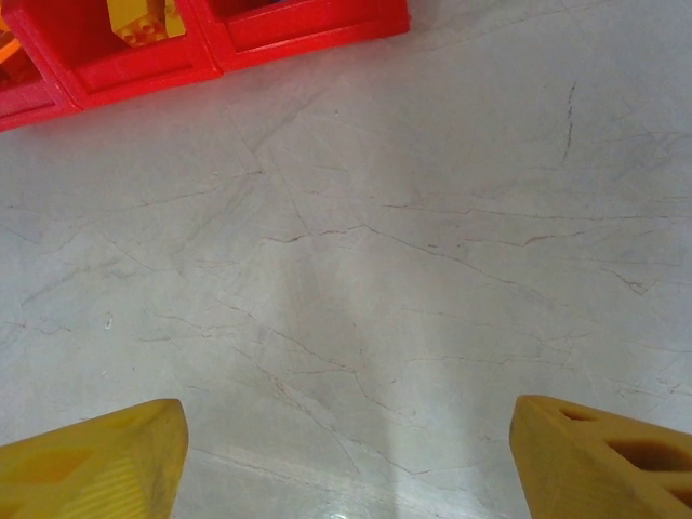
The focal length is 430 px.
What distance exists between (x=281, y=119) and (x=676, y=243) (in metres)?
0.233

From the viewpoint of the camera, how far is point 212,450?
0.270m

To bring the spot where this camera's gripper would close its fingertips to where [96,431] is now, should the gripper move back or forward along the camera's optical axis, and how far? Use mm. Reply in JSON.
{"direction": "back", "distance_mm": 18}

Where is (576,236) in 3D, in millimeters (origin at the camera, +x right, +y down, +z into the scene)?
(121, -13, 217)

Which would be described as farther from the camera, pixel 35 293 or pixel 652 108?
pixel 35 293

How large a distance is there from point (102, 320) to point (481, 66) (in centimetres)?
31.0

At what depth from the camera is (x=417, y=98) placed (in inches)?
10.01

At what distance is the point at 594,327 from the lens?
210 millimetres

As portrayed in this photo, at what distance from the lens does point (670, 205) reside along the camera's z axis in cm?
20.5

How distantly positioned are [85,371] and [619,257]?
353mm

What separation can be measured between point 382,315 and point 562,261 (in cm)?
10.0

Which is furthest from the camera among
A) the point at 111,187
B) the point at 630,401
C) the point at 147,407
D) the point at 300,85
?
the point at 111,187

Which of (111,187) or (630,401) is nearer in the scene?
(630,401)

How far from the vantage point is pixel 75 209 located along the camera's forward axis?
1.104 feet

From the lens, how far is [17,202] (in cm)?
36.0

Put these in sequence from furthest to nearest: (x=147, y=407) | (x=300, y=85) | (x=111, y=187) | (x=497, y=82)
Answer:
1. (x=111, y=187)
2. (x=300, y=85)
3. (x=497, y=82)
4. (x=147, y=407)

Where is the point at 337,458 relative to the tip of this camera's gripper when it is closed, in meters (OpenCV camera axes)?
(-0.003, 0.079, 0.150)

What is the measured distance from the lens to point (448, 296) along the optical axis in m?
0.234

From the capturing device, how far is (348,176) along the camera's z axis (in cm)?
26.3

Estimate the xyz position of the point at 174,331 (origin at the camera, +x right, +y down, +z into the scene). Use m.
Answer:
(-0.114, 0.048, 0.291)

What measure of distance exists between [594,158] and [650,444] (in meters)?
0.188

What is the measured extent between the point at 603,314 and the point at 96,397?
1.085 feet

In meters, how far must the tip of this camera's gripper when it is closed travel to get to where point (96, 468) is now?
0.048

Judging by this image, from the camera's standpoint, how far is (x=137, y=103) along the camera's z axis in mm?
328

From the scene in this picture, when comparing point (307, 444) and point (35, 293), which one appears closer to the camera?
point (307, 444)

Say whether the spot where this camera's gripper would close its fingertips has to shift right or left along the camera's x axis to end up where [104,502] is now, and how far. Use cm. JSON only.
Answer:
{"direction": "left", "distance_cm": 3.7}

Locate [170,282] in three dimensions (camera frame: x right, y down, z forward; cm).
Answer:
(-12.0, 1.5, 29.7)
